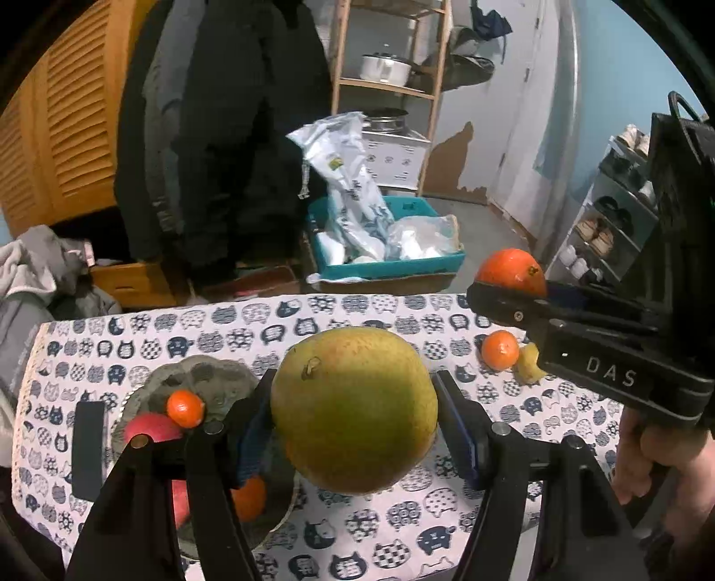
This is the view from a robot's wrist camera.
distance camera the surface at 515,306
approximately 114mm
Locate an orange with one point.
512,268
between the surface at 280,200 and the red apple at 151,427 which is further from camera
the surface at 280,200
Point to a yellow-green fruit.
530,362
